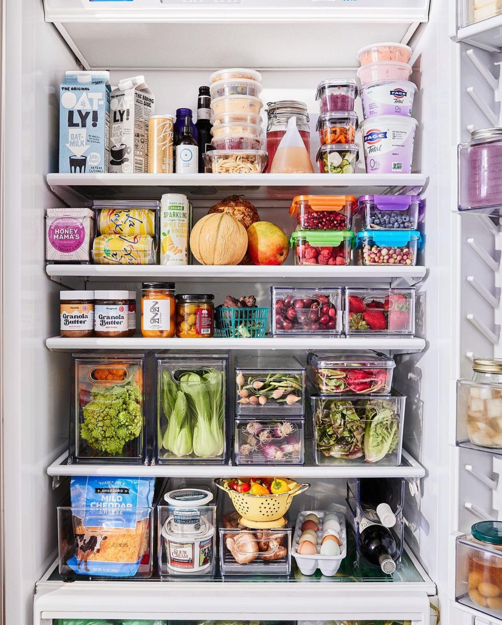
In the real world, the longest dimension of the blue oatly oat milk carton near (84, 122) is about 0.23 m.
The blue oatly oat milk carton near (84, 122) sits 1.62 m from the camera.
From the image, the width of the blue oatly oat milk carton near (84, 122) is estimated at 0.11 m.
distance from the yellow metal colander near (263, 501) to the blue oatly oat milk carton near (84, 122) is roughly 0.96 m
